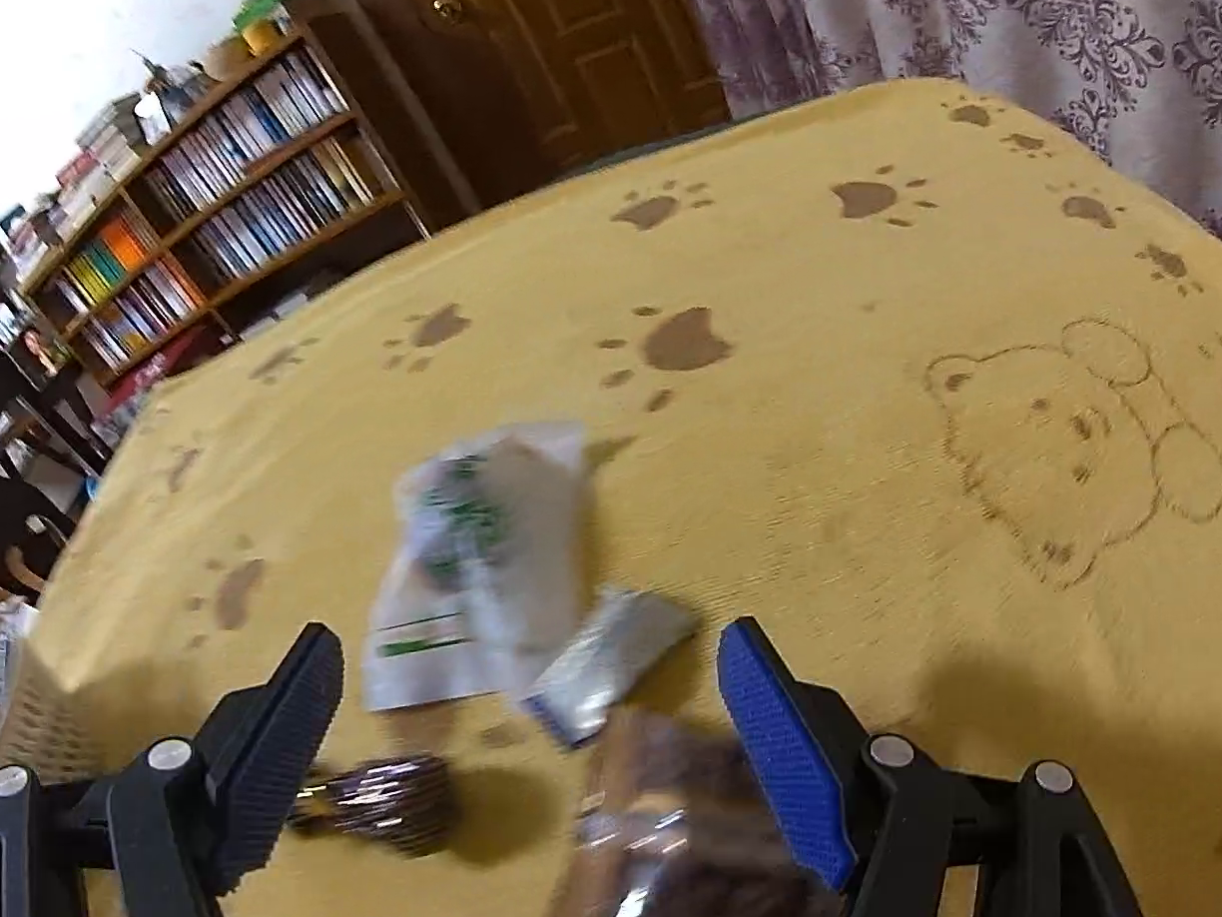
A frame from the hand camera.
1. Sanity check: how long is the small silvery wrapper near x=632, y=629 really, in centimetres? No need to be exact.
I'd put the small silvery wrapper near x=632, y=629 at 5 cm.
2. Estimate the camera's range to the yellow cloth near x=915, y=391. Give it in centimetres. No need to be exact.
Looks like 18 cm.
